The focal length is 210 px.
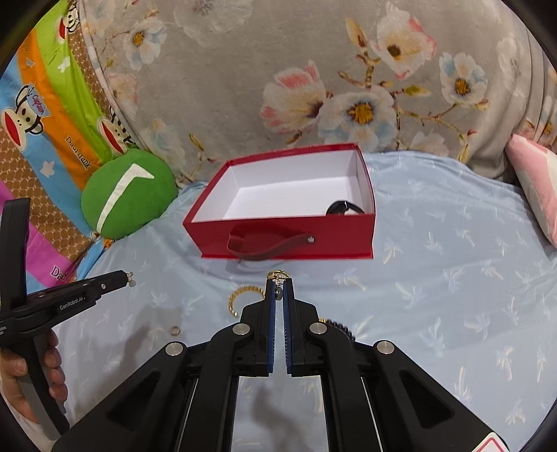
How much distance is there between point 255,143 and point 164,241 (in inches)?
14.43

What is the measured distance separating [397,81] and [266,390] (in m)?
0.64

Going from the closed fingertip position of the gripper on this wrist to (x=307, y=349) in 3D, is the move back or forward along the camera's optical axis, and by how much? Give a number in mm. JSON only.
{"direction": "back", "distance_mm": 57}

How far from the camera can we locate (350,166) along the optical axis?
474mm

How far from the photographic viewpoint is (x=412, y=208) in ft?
1.30

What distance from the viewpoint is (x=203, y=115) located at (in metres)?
0.51

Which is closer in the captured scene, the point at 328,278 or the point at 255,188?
the point at 328,278

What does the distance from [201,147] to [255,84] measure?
26.2 cm

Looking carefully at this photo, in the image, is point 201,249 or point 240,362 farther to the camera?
point 201,249

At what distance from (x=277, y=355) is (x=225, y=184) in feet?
1.34

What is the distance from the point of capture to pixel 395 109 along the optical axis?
1.383 feet

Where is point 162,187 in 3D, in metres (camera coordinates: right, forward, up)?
(-0.400, 0.647, 0.158)

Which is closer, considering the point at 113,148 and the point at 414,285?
the point at 414,285

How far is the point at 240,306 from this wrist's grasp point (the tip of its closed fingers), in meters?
0.20

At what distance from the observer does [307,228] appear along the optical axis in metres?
0.31

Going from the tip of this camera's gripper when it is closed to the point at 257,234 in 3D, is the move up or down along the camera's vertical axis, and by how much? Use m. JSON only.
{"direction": "up", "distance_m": 0.036}

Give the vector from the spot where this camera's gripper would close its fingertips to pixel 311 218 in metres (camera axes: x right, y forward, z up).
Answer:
(0.043, 0.167, 0.058)

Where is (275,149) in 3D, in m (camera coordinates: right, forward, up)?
(-0.013, 0.585, 0.242)

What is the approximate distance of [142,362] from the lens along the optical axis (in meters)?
0.24

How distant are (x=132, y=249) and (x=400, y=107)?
81.2 cm

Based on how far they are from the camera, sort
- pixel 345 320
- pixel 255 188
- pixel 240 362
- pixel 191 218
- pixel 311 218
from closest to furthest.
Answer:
pixel 240 362 → pixel 345 320 → pixel 311 218 → pixel 191 218 → pixel 255 188

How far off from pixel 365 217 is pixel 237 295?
0.22 meters

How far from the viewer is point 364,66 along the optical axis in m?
0.35

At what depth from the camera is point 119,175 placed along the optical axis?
0.56 meters

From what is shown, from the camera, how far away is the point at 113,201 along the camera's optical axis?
0.54 meters

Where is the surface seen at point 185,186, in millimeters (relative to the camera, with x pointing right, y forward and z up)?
(-334, 702, 167)

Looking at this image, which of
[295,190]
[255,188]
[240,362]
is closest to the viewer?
[240,362]
